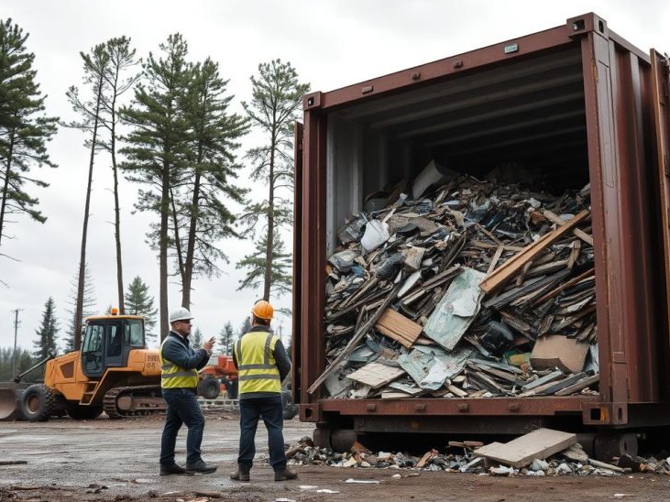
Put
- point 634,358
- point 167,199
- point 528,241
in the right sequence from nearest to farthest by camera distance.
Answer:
1. point 634,358
2. point 528,241
3. point 167,199

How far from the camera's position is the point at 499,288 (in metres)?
7.43

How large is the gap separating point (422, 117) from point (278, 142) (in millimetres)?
23641

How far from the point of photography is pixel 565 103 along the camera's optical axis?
27.5 ft

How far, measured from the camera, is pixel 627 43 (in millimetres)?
6906

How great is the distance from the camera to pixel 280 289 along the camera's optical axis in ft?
122

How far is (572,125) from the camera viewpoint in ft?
29.3

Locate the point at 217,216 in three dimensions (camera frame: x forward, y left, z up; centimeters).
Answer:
(3193, 437, 128)

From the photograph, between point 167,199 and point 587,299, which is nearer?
point 587,299

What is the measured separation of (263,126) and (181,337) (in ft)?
83.4

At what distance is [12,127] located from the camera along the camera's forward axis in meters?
31.5

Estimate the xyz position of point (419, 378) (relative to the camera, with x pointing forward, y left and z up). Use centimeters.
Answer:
(730, -72, -109)

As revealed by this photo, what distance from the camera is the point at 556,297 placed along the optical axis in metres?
7.19

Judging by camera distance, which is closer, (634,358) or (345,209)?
(634,358)

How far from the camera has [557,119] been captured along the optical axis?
876 cm

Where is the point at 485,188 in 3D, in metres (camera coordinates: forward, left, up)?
(8.94, -1.58, 0.66)

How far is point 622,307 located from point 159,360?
51.3 feet

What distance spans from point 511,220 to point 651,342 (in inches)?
85.7

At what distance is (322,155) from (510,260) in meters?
2.13

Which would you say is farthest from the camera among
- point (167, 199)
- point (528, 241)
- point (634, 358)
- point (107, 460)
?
point (167, 199)

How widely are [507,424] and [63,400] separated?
53.0 ft

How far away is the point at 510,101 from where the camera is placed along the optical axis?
821cm
